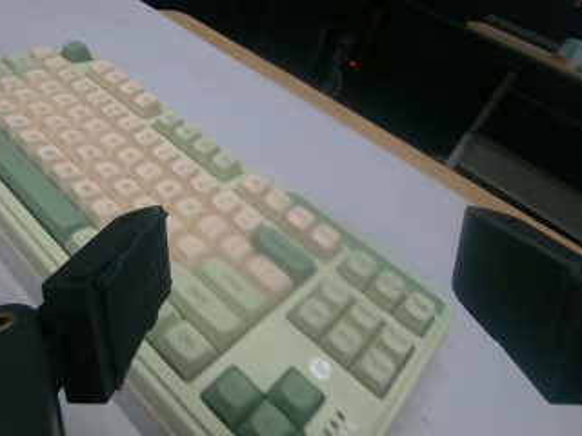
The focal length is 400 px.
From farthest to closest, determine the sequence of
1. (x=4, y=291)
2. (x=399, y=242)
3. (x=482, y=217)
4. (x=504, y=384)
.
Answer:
(x=399, y=242) > (x=504, y=384) > (x=4, y=291) > (x=482, y=217)

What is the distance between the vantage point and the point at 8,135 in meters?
0.234

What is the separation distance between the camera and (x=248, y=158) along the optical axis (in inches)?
13.50

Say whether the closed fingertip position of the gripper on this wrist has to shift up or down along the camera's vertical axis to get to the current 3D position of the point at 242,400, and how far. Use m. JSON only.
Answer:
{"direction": "down", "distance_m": 0.066}

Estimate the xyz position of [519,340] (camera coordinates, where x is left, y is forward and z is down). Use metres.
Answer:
(-0.046, 0.080, 0.025)

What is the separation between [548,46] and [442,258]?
3.532 ft

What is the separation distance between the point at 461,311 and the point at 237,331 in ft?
0.580

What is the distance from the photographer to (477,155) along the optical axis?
5.056ft

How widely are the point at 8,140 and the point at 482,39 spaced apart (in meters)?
1.205

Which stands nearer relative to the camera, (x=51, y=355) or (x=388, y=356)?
(x=51, y=355)

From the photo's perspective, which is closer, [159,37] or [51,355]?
[51,355]

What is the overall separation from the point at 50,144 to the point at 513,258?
25.1cm

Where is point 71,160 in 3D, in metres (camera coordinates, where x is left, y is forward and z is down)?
(0.133, 0.235, -0.035)

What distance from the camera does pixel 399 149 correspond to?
473 mm

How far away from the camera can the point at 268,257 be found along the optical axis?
0.714 ft

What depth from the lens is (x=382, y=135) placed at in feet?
1.610

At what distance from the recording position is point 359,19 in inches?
68.99

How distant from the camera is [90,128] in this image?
254mm

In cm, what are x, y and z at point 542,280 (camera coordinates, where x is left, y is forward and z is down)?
(-4.8, 7.5, 1.2)

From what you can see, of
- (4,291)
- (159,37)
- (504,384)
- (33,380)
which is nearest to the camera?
(33,380)

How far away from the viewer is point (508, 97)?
4.660 feet

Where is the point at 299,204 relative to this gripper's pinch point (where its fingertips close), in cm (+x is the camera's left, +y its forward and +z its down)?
(0.1, 15.2, -1.6)

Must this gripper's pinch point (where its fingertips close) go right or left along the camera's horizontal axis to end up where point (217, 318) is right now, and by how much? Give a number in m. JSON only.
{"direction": "left", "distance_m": 0.039}

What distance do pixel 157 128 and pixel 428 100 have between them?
152.2 centimetres

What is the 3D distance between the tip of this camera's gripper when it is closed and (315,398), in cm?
8.8

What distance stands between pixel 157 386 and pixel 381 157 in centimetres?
33.3

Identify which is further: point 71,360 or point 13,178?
point 13,178
